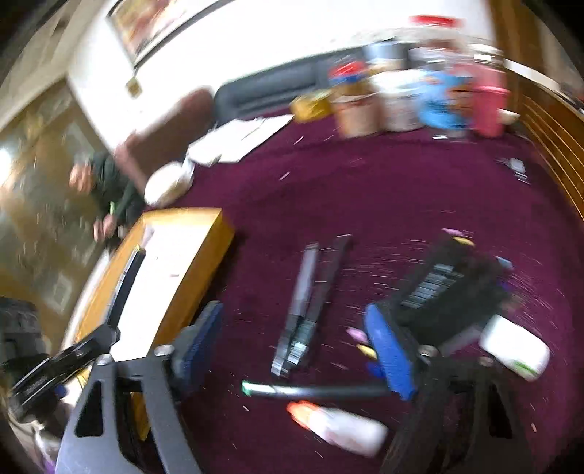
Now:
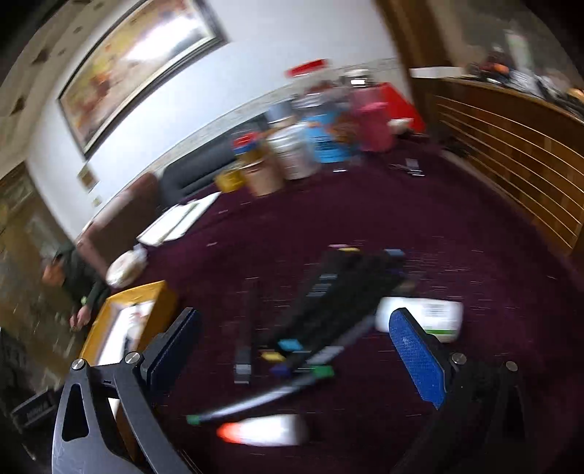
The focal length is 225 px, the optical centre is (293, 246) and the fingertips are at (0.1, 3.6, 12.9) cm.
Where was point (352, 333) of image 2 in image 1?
[454, 342]
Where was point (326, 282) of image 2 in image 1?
[440, 274]
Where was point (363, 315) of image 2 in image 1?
[468, 325]
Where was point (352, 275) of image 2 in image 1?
[465, 275]
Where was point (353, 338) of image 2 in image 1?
[455, 348]
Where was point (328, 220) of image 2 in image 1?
[431, 193]
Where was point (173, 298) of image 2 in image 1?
[228, 233]
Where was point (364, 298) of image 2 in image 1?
[475, 307]
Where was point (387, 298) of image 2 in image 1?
[497, 316]
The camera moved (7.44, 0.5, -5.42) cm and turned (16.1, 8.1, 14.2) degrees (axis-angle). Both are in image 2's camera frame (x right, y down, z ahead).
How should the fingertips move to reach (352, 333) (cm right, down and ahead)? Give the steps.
Same point in image 1: (454, 342)
Lens distortion: too large to triangulate
Estimated depth ≈ 17.3 cm
Right of the camera ≈ 4.9 cm
Down from the camera ≈ 7.3 cm
From the fingertips = (right, down, depth) - fingertips = (4.9, 7.3, 17.3) - (0.1, 3.6, 12.9) = (4.8, 3.7, 4.4) cm
Would the fingertips close on that exact spot? no
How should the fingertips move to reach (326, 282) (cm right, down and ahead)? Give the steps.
Same point in image 1: (440, 274)
Lens distortion: too large to triangulate
Estimated depth ≈ 22.1 cm
Right of the camera ≈ 3.4 cm
Down from the camera ≈ 3.6 cm
From the fingertips = (right, down, depth) - fingertips = (3.4, 3.6, 22.1) - (0.1, 3.6, 12.9) = (3.3, 0.0, 9.2) cm
Would the fingertips close on that exact spot? no
